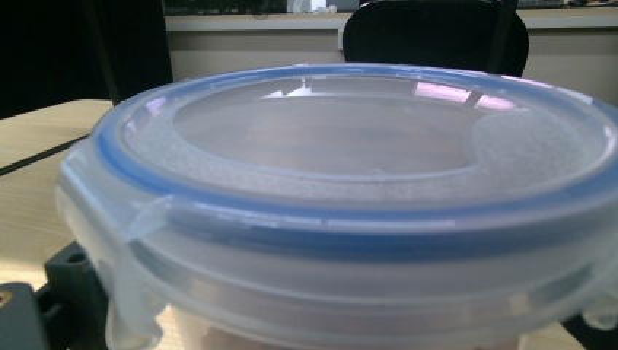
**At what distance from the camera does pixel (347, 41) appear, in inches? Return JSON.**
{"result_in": 39.4}

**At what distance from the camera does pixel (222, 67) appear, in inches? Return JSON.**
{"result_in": 72.6}

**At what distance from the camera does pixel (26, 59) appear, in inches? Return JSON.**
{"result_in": 45.1}

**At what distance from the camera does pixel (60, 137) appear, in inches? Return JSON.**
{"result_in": 17.5}

